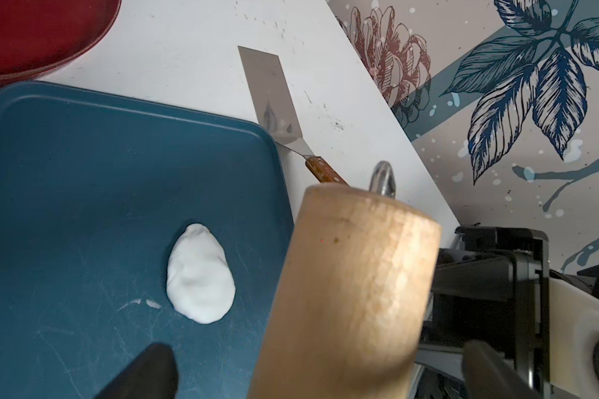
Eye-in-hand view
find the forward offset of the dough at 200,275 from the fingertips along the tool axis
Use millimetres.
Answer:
167 mm
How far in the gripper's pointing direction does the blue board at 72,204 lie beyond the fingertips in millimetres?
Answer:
172 mm
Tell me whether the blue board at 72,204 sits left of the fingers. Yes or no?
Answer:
Yes
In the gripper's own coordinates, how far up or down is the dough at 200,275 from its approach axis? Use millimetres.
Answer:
135 mm down
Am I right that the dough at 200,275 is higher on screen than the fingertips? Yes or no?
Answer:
Yes
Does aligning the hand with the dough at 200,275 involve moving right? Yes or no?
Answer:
No
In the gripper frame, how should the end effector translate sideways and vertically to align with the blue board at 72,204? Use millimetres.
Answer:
198 mm left; 68 mm down
